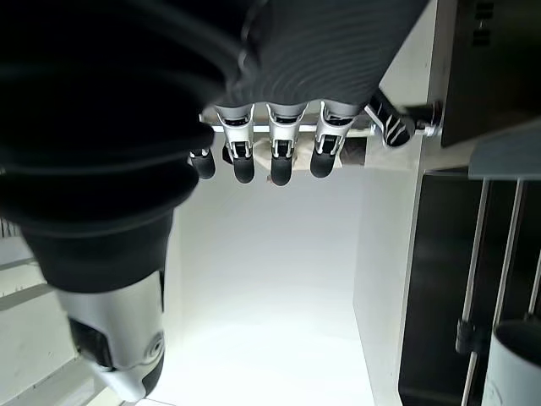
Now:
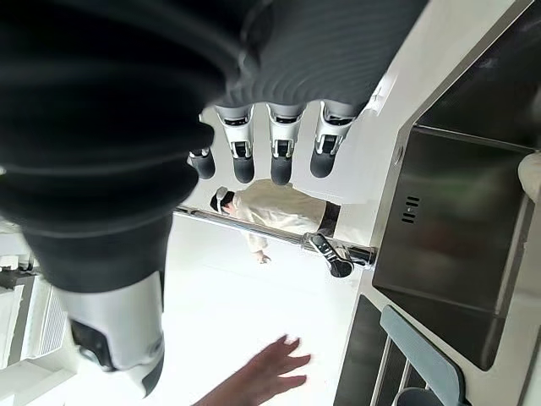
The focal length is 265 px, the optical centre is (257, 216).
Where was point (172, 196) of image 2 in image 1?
on the gripper
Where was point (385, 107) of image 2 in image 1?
out of view
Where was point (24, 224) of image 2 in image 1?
on the gripper
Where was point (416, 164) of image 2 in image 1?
out of view
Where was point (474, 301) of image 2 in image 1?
out of view
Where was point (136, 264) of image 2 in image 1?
on the gripper
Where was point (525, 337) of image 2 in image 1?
out of view
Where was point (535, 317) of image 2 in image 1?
out of view
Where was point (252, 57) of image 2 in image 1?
on the gripper
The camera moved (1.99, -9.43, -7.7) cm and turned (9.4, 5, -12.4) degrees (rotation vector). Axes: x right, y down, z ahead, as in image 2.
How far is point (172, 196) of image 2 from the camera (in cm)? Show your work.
Same point in image 1: it moves with the camera, so can't triangulate
Estimated depth ≈ 5.6 cm
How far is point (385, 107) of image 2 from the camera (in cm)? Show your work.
Same point in image 1: out of view, so can't triangulate
Estimated depth ≈ 72.6 cm
